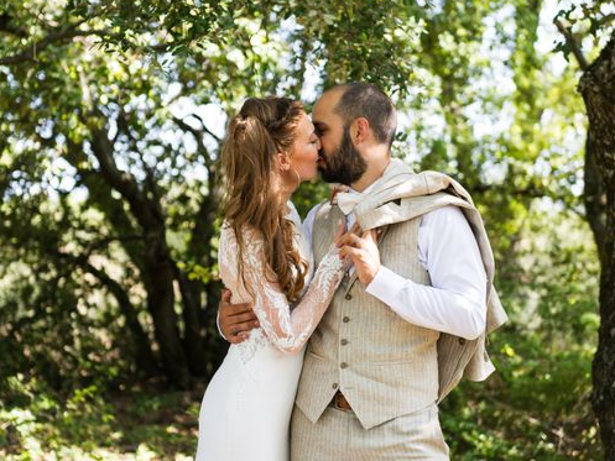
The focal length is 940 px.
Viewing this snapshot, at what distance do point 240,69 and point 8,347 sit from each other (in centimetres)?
413

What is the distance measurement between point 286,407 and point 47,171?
18.9ft

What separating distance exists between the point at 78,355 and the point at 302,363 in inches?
247

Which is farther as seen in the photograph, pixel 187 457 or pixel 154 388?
pixel 154 388

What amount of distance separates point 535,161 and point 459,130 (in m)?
1.19

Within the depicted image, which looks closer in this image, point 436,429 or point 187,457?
point 436,429

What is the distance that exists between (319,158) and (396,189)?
34 cm

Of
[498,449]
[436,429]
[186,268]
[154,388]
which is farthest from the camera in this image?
[154,388]

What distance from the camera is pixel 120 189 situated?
8328mm

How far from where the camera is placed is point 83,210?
8789 mm

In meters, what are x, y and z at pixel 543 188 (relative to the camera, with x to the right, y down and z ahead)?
(2.16, -0.38, 8.61)

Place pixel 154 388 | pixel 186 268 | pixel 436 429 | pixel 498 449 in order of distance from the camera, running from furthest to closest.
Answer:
pixel 154 388, pixel 186 268, pixel 498 449, pixel 436 429

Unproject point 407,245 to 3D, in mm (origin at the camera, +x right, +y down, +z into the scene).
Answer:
(308, 46, 2896)

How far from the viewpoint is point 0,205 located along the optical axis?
8.54 meters

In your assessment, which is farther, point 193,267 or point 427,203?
point 193,267

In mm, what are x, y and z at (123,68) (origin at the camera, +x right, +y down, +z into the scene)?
(-1231, -1082, 6281)

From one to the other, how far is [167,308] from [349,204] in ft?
20.6

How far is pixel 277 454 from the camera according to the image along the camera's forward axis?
117 inches

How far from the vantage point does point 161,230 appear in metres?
8.61

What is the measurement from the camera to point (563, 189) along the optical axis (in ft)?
28.4

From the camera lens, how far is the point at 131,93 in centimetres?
666

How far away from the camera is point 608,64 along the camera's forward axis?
4319 mm

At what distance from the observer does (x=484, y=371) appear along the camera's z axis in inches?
122
